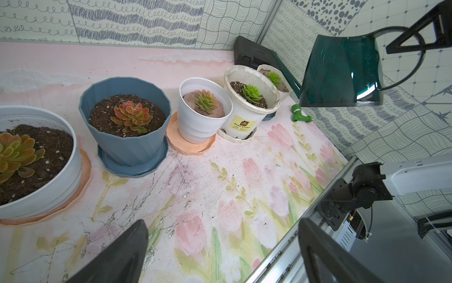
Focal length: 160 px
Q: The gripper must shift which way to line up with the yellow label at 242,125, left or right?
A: The answer is right.
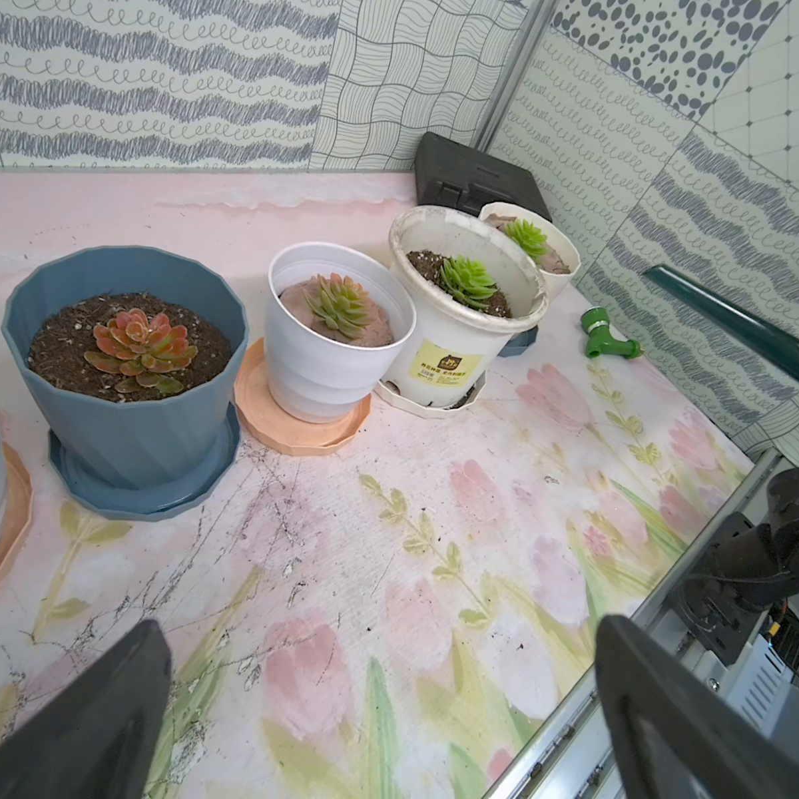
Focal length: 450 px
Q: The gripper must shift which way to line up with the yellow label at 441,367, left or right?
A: The answer is right.
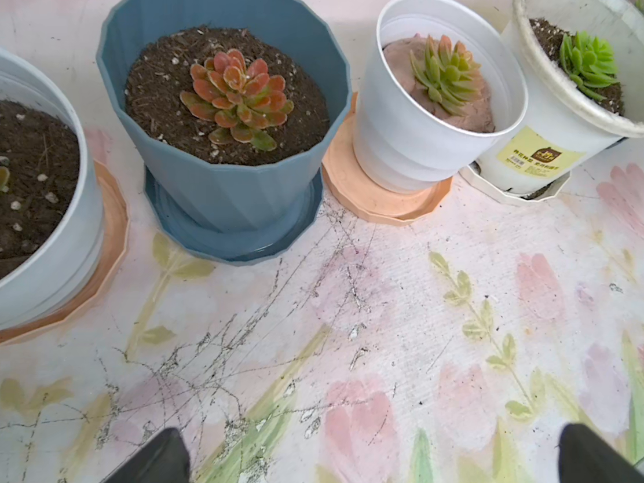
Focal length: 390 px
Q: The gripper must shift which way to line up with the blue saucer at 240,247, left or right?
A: The answer is left.
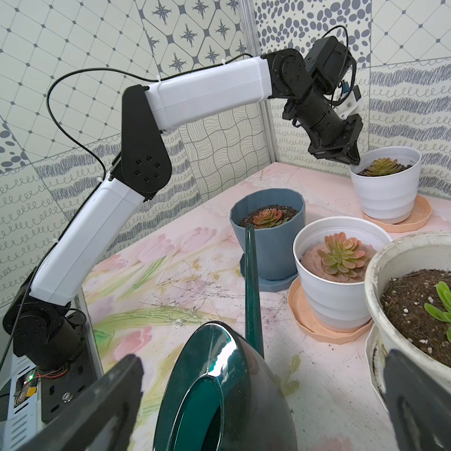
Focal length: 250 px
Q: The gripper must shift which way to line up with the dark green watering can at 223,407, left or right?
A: The answer is left.
